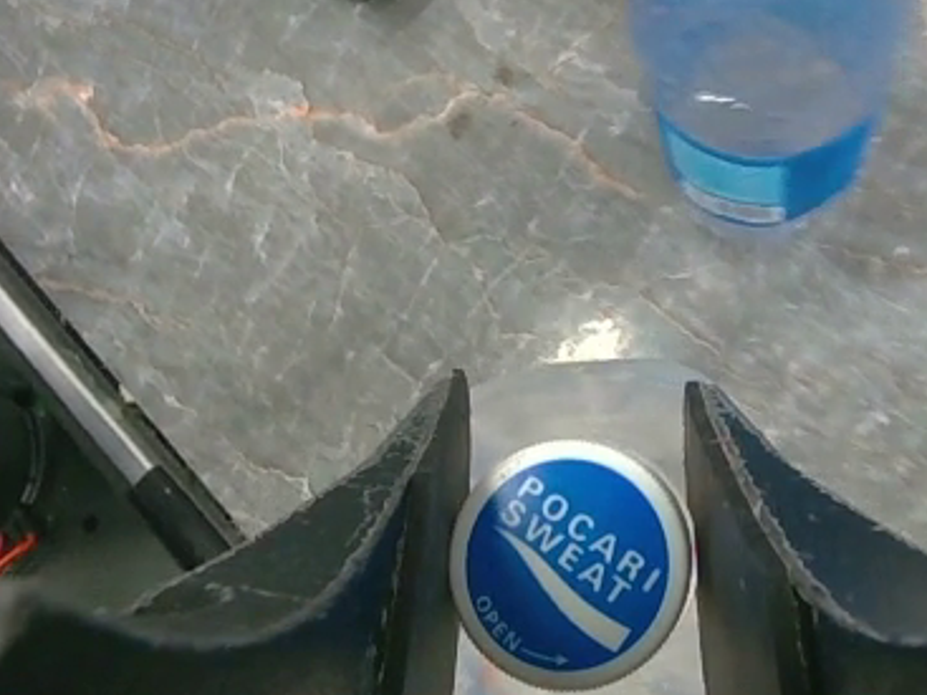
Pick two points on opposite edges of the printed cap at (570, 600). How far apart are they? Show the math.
Actual span ≈ 2.9 cm
Edges: (570, 441), (570, 688)
Span in pixels = 688 - 441 = 247 px
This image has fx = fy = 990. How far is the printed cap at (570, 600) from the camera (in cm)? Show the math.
Distance = focal length × actual span / span in pixels = 990 × 2.9 / 247 = 11.6 cm
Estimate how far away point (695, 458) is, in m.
0.13
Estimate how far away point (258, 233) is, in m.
0.37
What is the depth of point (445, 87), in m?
0.38
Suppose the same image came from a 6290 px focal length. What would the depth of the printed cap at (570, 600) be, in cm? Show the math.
Distance = focal length × actual span / span in pixels = 6290 × 2.9 / 247 = 73.9 cm
